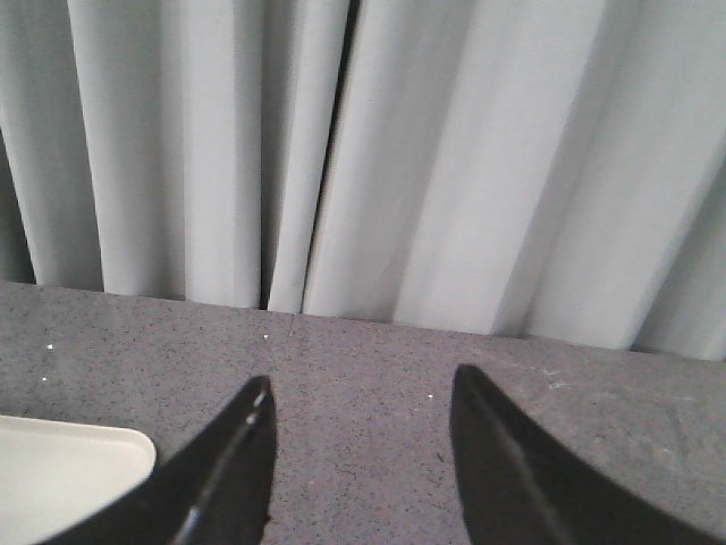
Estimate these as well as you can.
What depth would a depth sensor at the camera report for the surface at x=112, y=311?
64.7 cm
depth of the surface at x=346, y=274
65.7 cm
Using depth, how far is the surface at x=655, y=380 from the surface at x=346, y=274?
38.0 cm
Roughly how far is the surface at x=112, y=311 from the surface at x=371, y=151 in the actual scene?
35.0 cm
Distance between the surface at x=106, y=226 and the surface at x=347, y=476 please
38.1 cm
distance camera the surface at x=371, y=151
57.1 cm
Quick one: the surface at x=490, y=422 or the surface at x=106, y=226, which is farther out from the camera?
The surface at x=106, y=226
